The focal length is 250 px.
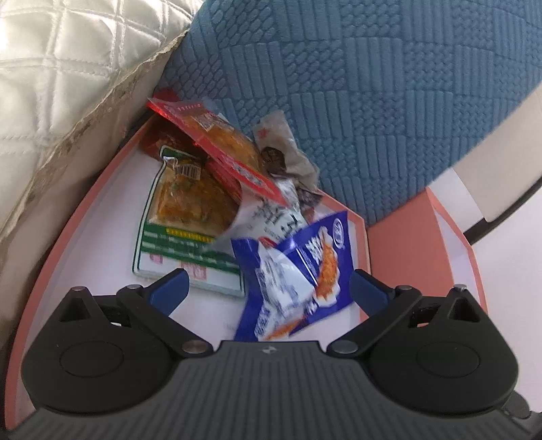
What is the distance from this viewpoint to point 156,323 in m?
0.070

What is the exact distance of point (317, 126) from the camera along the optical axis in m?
0.281

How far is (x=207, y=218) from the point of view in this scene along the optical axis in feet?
0.773

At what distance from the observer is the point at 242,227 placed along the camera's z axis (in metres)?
0.190

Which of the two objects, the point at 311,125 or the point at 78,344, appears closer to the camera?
the point at 78,344

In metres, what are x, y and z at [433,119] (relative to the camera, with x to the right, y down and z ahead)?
(0.191, -0.119, 0.246)

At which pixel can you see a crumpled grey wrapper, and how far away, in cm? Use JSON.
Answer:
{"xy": [288, 149], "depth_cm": 25.2}

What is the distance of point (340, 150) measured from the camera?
0.301m

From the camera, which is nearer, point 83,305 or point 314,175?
point 83,305

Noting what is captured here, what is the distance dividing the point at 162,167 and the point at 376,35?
24.7 cm

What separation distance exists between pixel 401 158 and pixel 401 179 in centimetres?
3.5

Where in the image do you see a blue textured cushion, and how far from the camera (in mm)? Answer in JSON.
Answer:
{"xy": [356, 85], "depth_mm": 234}

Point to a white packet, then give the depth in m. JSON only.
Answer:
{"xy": [271, 220], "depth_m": 0.218}

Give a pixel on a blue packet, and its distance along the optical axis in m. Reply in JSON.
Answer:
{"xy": [298, 271], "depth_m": 0.234}

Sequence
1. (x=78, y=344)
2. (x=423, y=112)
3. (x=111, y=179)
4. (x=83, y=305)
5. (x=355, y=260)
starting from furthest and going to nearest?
(x=355, y=260), (x=423, y=112), (x=111, y=179), (x=83, y=305), (x=78, y=344)

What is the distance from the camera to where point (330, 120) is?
10.72 inches

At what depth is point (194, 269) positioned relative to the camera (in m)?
0.205

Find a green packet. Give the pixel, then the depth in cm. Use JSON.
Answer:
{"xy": [183, 217], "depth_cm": 22.3}

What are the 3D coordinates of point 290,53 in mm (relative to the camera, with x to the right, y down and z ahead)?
(17, -162, 215)

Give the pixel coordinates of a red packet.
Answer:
(224,142)

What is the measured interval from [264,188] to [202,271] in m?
0.087

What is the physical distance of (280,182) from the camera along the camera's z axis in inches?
8.97

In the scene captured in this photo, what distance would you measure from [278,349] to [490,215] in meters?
0.629
